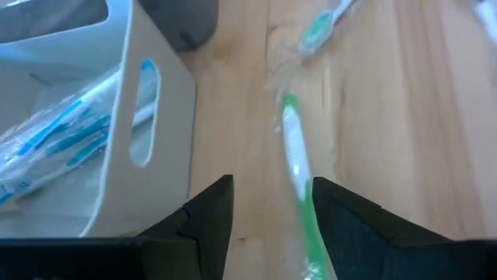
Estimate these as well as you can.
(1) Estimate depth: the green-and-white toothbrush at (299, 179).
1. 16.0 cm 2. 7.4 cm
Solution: 1
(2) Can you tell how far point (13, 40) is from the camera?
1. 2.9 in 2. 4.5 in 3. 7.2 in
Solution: 3
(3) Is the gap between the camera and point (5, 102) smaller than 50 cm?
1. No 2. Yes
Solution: 2
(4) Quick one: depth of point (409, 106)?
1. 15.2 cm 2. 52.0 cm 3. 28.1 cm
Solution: 1
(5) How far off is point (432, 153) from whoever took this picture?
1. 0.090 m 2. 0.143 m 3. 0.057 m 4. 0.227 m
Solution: 2
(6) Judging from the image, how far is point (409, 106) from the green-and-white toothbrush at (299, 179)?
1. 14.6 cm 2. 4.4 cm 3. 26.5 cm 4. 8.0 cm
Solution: 4
